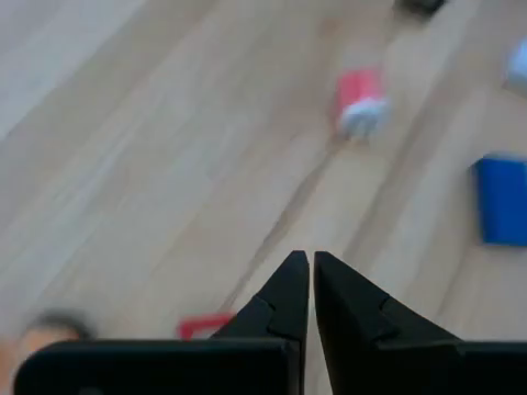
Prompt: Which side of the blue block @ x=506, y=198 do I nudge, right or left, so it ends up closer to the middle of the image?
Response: right

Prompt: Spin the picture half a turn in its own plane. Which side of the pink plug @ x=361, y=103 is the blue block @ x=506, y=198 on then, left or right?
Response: left

